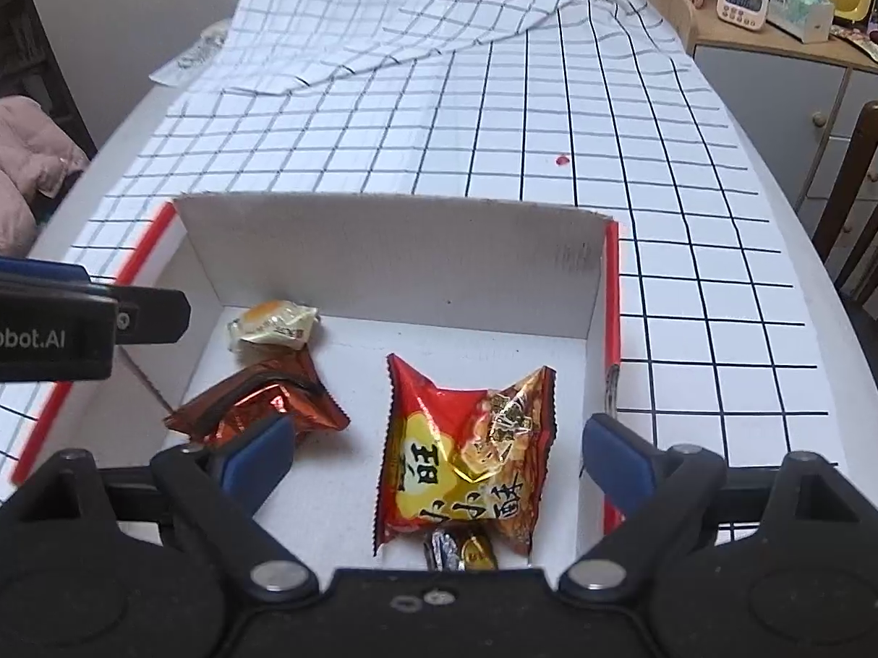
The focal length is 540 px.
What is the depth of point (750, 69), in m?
0.64
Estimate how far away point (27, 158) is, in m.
0.82
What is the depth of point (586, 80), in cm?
58.9
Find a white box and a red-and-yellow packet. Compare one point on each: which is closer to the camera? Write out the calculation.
White box: pixel (482, 293), depth: about 33.7 cm
Red-and-yellow packet: pixel (461, 453), depth: about 24.3 cm
Comparison: 24.3 < 33.7
Answer: red-and-yellow packet
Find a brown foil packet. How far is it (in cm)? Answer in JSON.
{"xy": [280, 382], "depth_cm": 29.4}
